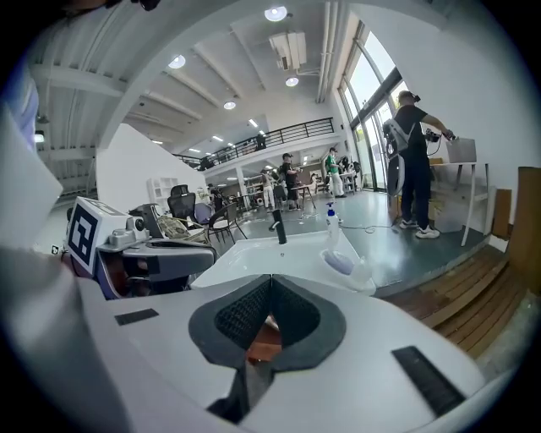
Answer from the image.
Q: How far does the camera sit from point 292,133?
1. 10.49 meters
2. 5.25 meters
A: 2
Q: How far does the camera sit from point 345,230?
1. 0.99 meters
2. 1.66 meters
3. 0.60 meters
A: 2
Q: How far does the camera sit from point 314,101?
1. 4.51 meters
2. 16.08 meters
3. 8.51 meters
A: 1
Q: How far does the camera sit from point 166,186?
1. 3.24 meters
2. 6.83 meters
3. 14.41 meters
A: 1
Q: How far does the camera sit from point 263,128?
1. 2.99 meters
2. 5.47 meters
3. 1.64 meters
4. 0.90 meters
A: 2
